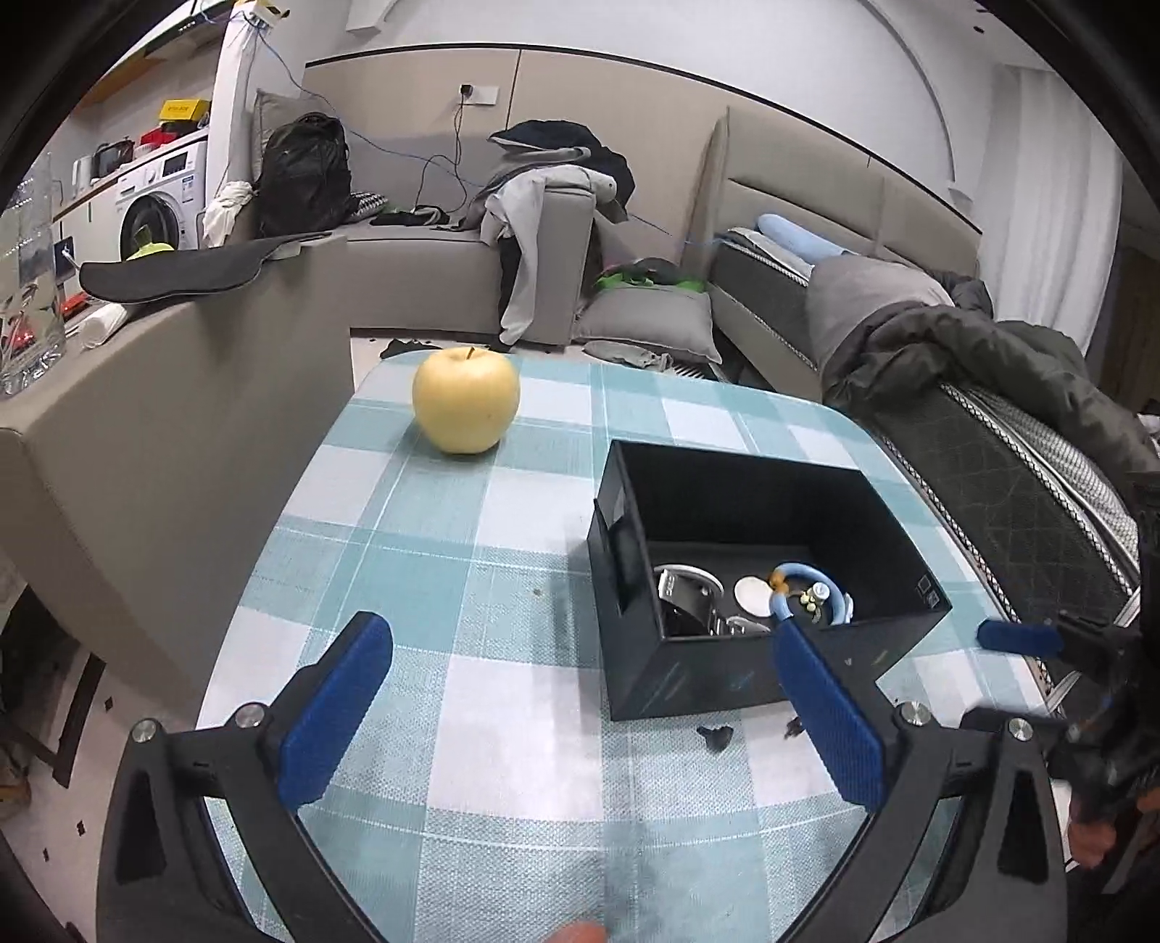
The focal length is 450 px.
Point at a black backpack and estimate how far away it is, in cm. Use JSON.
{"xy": [304, 185], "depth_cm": 94.9}
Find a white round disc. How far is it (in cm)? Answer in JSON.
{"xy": [755, 597], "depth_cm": 24.8}
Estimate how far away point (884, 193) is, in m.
1.387
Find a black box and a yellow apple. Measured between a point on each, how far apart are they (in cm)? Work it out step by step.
Black box: pixel (731, 515), depth ~ 26.6 cm
Yellow apple: pixel (465, 391), depth ~ 26.9 cm
Difference in the image plane ~ 18.3 cm
Depth difference = 26.9 - 26.6 = 0.3 cm
Straight-line distance = sqrt(difference in the image plane**2 + depth difference**2) = sqrt(18.3**2 + 0.3**2) = 18.3 cm
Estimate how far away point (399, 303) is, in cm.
118.6
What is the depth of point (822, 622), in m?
0.240
